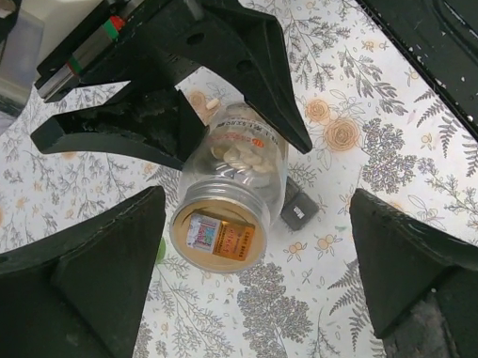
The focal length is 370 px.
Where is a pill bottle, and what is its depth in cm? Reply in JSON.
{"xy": [232, 182], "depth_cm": 15.0}
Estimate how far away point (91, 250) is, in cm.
8.6
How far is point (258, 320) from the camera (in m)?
0.438
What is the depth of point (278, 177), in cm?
16.9
